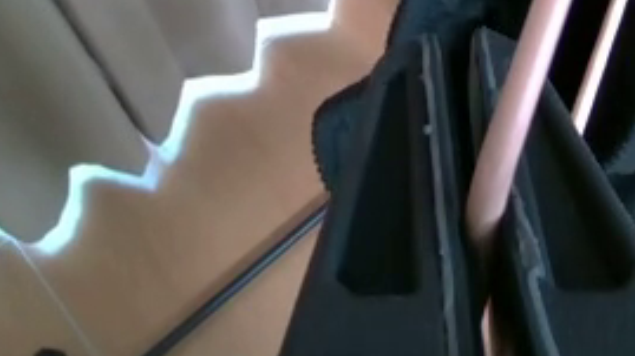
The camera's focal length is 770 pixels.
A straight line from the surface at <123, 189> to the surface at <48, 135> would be 0.20 meters long.
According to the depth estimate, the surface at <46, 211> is 1.24 meters from the camera.
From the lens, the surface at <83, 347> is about 1.23 meters away.
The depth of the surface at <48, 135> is 1.16 meters.
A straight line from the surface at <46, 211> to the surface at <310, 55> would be 0.51 meters long.
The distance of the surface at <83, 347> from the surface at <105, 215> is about 0.21 meters.
